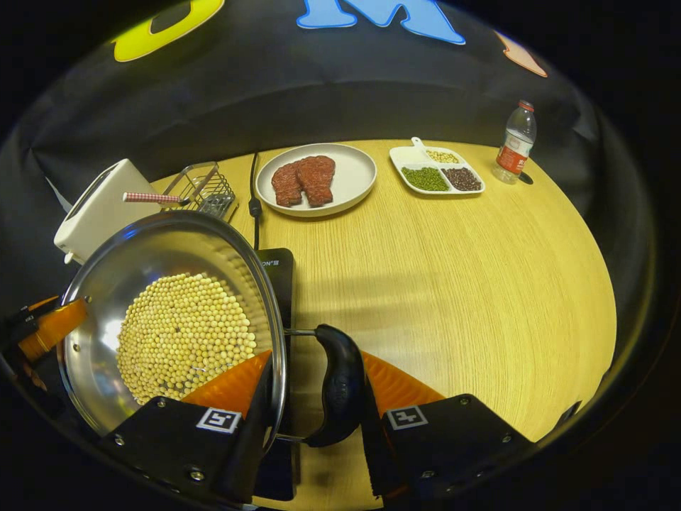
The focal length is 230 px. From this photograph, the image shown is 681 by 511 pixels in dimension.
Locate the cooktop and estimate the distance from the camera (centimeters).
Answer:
(277, 270), 23.5 centimeters

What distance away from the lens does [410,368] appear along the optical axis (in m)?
0.211

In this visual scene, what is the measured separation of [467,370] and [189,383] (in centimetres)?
28.3

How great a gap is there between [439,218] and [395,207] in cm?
7.2

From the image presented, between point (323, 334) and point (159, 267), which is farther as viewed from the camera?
point (159, 267)

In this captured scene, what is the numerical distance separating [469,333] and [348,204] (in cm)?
25.4

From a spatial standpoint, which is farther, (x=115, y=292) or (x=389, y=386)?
(x=115, y=292)

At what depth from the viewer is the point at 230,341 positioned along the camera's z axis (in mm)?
163

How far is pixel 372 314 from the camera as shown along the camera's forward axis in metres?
0.253

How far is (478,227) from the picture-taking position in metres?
0.310

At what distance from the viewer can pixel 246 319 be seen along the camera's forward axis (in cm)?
17.4

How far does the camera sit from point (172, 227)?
166mm

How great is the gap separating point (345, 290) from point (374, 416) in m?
0.205

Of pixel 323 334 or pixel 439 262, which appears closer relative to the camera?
pixel 323 334

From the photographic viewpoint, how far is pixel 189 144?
389 mm

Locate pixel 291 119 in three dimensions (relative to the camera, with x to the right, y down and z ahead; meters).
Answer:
(-0.094, -0.336, 0.405)

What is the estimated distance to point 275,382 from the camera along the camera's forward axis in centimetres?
9.5

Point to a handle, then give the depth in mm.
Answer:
(339, 387), 92 mm

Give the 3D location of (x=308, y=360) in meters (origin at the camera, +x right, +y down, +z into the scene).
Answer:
(-0.031, 0.126, 0.215)
